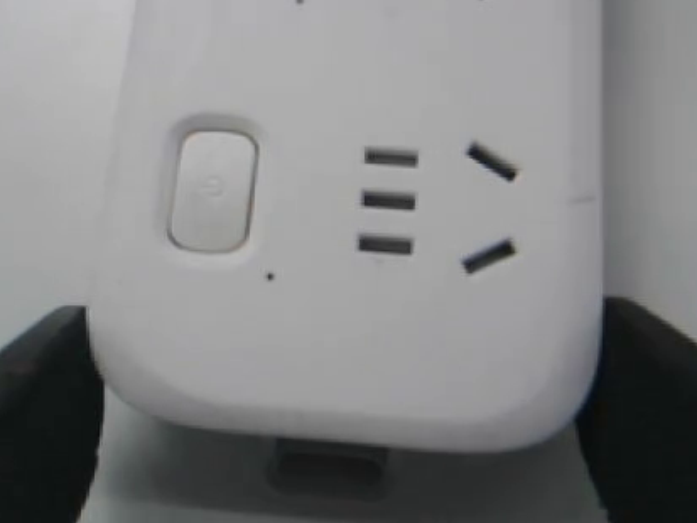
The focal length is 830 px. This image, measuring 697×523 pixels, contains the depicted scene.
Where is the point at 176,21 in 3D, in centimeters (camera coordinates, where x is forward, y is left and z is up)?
(11.1, 2.4, 3.3)

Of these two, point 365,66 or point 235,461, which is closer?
point 365,66

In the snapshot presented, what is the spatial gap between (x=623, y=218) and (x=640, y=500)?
0.057m

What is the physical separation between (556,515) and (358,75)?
0.252 ft

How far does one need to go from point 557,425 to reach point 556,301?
1.5cm

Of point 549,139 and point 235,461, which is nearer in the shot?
point 549,139

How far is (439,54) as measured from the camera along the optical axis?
0.109m

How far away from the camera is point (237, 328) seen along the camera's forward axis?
104 mm

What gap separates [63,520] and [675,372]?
7.6 centimetres

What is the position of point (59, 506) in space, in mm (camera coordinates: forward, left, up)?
(107, 36, -30)

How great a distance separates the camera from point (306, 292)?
10.4 cm

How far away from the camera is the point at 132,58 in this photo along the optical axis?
11.1cm

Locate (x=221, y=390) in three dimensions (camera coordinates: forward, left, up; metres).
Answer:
(0.103, 0.015, -0.016)

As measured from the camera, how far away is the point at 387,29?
0.360 ft

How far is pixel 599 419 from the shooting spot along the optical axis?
0.377ft

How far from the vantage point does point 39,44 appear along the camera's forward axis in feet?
0.498

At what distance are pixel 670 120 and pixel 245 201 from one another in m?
0.085

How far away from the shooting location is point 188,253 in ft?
0.346

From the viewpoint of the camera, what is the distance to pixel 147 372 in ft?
0.339

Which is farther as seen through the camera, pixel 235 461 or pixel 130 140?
pixel 235 461
